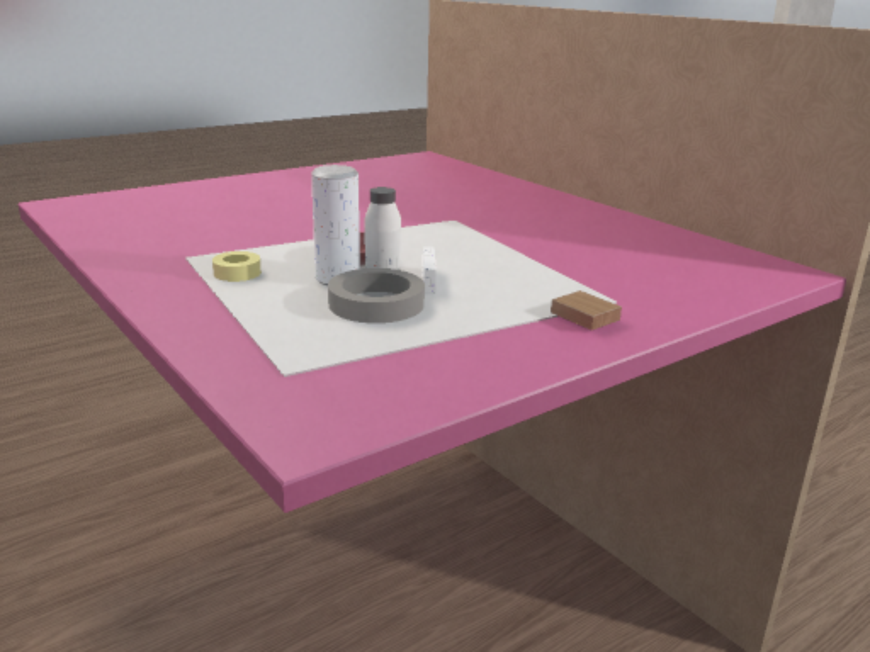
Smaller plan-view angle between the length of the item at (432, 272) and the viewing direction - 2°
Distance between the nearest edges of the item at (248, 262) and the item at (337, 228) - 70 millimeters
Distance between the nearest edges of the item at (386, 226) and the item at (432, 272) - 27 millimeters
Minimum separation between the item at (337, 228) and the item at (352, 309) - 10 millimeters
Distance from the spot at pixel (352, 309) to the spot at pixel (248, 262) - 184 millimeters
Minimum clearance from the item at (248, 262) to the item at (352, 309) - 115 millimeters
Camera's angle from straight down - 66°
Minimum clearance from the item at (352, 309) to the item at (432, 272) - 10 millimeters
